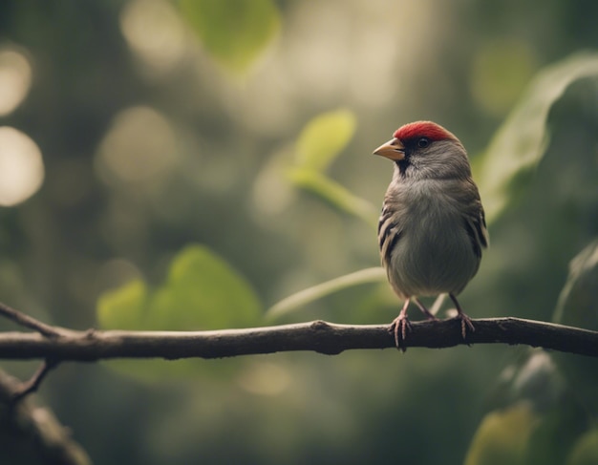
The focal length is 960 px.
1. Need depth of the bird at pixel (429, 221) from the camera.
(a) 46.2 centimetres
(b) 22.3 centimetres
a
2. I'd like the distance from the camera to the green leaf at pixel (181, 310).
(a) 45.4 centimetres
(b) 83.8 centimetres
a
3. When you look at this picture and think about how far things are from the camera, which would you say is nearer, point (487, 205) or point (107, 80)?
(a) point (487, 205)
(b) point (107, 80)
a
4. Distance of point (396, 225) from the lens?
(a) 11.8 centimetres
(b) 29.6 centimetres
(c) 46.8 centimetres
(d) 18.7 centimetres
c
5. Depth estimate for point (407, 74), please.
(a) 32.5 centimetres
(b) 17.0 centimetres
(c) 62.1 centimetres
c
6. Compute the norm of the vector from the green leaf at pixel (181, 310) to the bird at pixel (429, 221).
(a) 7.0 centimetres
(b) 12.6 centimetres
b
